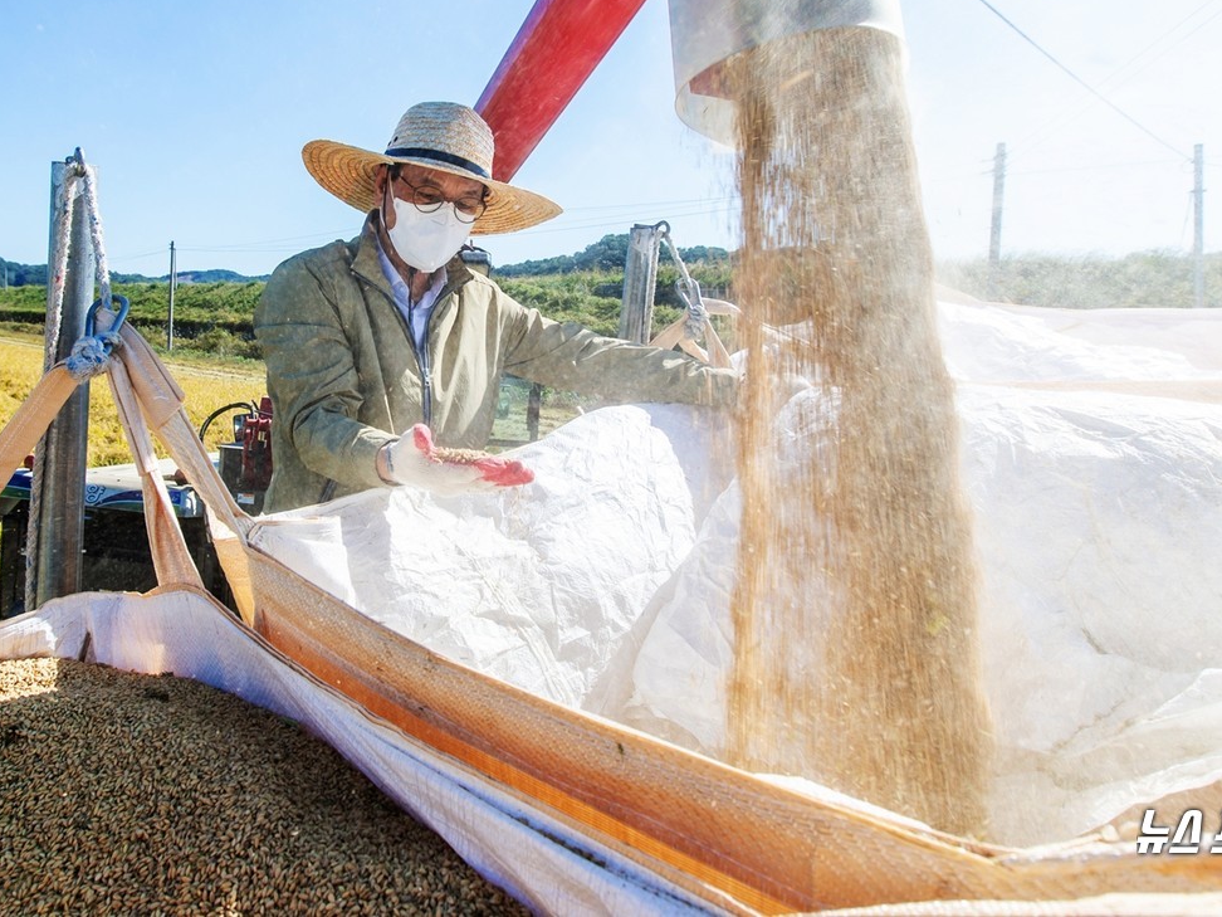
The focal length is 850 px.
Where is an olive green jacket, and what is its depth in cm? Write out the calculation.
Pixel: (434, 388)
Endpoints: (269, 372), (733, 372)
Apparent span = 733 − 269 = 464 px
Actual span ≈ 69.6 cm
Depth = focal length × actual span ÷ apparent span = 850 × 69.6 ÷ 464 = 127.5 cm
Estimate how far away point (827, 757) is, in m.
0.798
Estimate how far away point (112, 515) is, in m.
1.779
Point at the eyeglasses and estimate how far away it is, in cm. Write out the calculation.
Pixel: (439, 199)
Endpoints: (390, 180), (483, 211)
Apparent span = √((483 − 390)² + (211 − 180)²) = 98 px
Actual span ≈ 15.0 cm
Depth = focal length × actual span ÷ apparent span = 850 × 15.0 ÷ 98 = 130.1 cm
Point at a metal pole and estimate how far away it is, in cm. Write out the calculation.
Pixel: (72, 415)
Endpoints: (52, 599), (72, 164)
Apparent span = √((72 − 52)² + (599 − 164)²) = 435 px
Actual span ≈ 71.9 cm
Depth = focal length × actual span ÷ apparent span = 850 × 71.9 ÷ 435 = 140.5 cm
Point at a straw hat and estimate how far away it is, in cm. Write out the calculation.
Pixel: (431, 149)
Endpoints: (307, 142), (561, 210)
Apparent span = √((561 − 307)² + (210 − 142)²) = 263 px
Actual span ≈ 40.3 cm
Depth = focal length × actual span ÷ apparent span = 850 × 40.3 ÷ 263 = 130.2 cm
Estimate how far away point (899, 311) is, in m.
0.805
